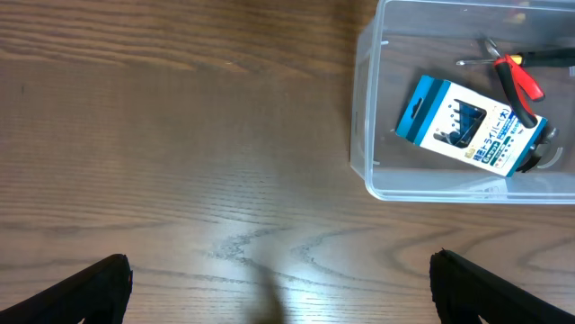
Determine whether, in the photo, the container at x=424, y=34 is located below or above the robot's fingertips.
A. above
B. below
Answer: A.
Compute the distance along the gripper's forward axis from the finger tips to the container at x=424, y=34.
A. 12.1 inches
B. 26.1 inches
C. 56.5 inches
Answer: A.
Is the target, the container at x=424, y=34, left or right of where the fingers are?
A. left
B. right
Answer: B.
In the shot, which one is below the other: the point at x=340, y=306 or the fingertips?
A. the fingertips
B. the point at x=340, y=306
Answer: B.
